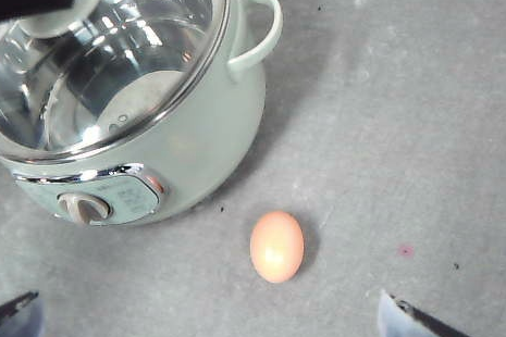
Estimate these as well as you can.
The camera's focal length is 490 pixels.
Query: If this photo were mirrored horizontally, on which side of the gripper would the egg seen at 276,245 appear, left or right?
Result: left
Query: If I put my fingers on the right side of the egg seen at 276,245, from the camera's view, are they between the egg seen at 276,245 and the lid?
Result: no
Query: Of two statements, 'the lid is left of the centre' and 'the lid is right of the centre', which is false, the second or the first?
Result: the second
